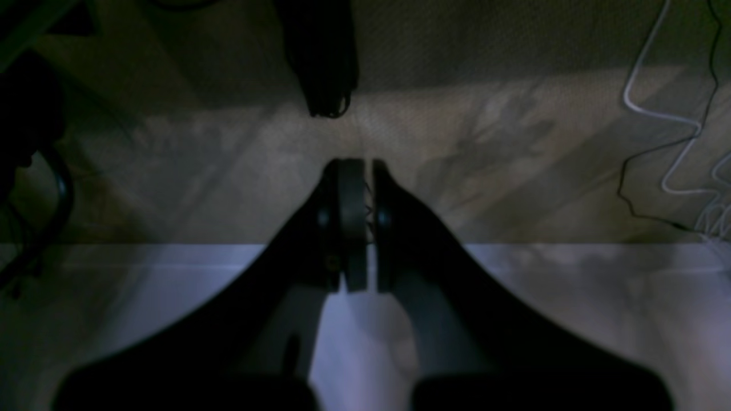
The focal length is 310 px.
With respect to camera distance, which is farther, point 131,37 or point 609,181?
point 609,181

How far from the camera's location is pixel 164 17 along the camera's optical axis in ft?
1.620

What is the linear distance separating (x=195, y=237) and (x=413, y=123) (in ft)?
2.582

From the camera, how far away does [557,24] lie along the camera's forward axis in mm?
479

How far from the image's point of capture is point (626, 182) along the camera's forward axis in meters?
0.731

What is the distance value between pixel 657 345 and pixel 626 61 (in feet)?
2.470

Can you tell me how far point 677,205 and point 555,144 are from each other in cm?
43.8

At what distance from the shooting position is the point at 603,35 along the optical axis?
1.602 feet

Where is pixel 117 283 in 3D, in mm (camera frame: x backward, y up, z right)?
(-1016, -255, -813)

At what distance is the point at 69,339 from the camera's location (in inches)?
37.15

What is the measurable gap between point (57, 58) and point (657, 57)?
3.449ft

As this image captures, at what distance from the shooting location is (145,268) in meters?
1.039

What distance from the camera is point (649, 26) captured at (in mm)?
475

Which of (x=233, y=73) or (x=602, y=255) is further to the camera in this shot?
(x=602, y=255)

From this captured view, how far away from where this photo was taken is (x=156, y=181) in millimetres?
801

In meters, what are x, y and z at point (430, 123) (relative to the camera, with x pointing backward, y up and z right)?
(-0.623, 0.165, 0.128)

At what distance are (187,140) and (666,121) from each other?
3.229 feet

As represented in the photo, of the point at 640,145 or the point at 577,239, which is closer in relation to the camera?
the point at 640,145

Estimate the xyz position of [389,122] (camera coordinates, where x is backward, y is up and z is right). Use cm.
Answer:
(-62.7, 16.7, 4.7)

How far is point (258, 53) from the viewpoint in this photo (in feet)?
1.743

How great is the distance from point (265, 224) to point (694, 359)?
1.206m
